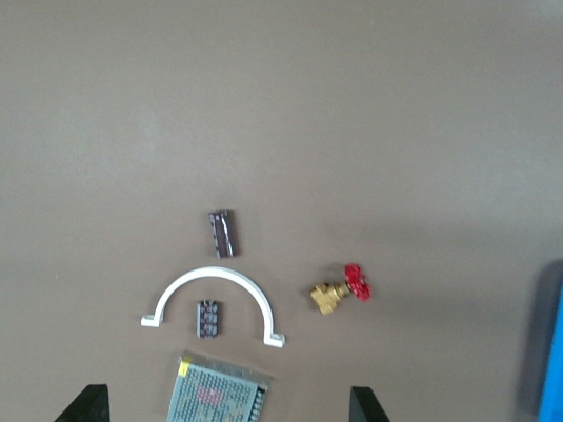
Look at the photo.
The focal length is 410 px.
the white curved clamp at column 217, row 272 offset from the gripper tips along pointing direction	38 cm
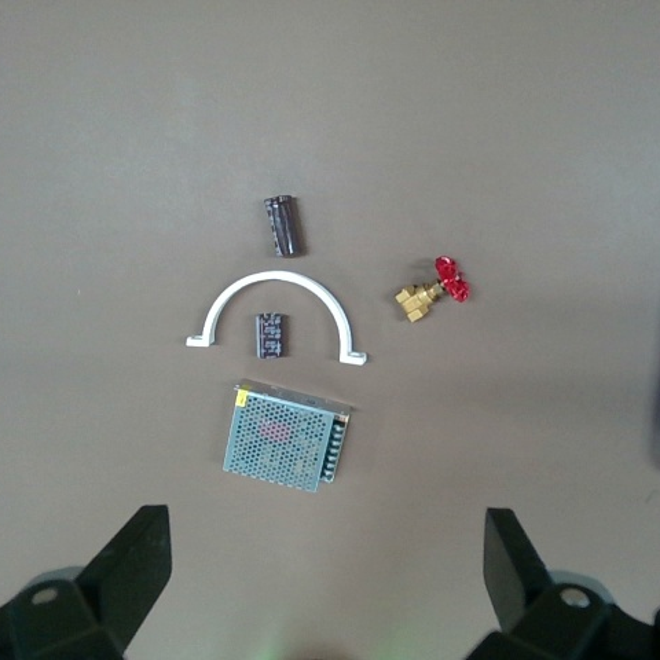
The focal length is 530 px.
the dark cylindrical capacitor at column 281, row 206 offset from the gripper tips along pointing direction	41 cm
